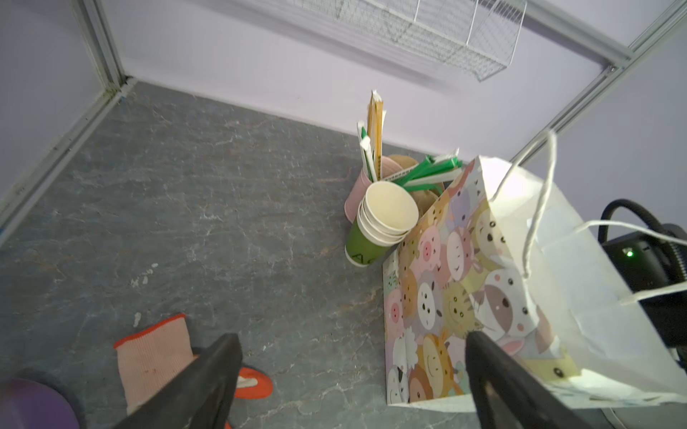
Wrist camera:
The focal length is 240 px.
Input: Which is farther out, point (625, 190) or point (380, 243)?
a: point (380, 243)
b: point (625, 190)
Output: b
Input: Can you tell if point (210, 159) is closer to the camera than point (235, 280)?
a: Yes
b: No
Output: b
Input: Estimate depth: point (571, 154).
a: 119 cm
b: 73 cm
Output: b
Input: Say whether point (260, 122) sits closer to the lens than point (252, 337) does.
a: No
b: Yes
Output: a
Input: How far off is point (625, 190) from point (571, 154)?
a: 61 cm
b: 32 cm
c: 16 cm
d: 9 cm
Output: c
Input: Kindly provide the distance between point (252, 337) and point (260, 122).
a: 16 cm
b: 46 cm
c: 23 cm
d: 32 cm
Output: b
